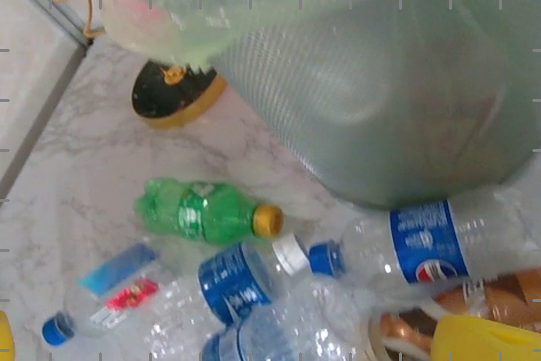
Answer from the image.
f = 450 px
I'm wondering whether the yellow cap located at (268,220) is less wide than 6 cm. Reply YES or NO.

YES.

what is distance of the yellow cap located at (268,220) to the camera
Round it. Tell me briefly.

Estimated at 40 cm.

